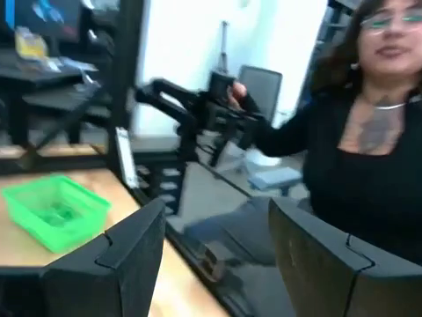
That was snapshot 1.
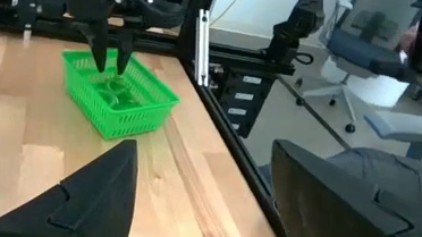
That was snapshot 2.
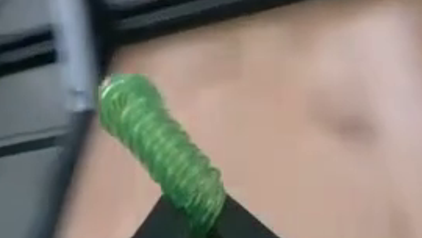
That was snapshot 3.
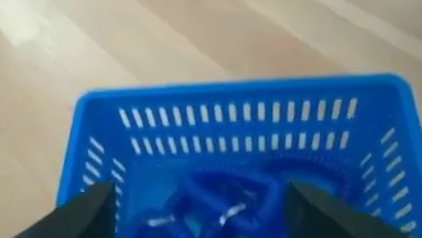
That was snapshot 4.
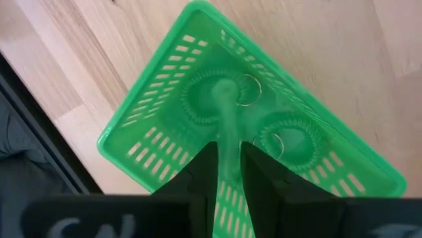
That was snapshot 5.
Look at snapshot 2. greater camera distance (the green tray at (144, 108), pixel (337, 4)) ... pixel (337, 4)
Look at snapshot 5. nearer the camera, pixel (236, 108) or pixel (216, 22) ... pixel (216, 22)
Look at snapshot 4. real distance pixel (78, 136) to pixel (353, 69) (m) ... 0.166
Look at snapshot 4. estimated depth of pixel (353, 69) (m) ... 0.258
